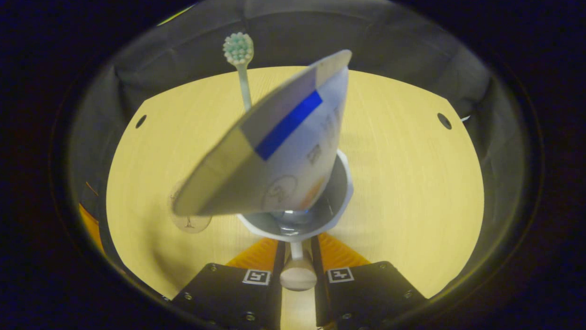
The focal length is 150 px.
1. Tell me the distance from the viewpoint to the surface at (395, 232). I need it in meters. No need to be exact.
0.15 m
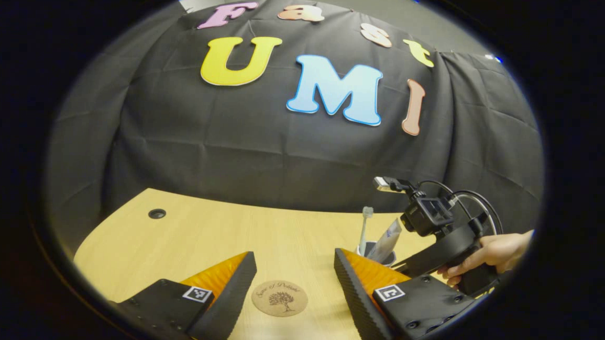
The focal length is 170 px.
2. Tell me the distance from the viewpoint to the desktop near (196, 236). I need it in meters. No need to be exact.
0.32 m
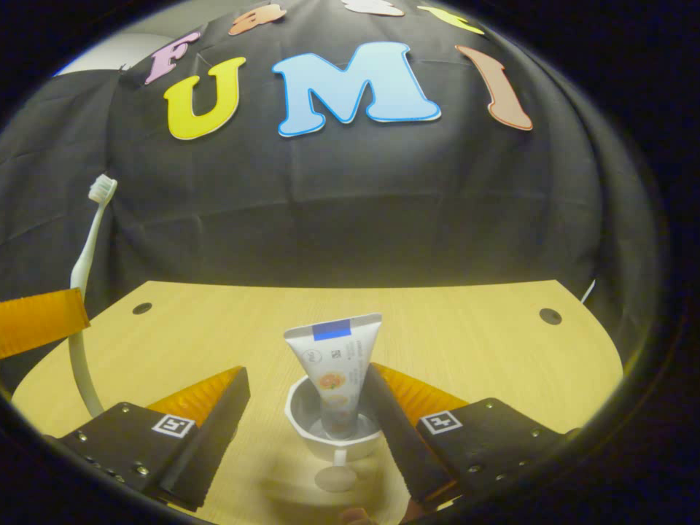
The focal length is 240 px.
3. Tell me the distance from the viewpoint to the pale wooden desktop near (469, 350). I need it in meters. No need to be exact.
0.27 m
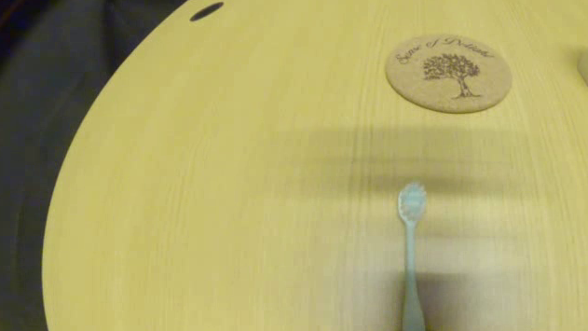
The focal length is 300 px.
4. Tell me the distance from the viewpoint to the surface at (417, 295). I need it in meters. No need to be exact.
0.13 m
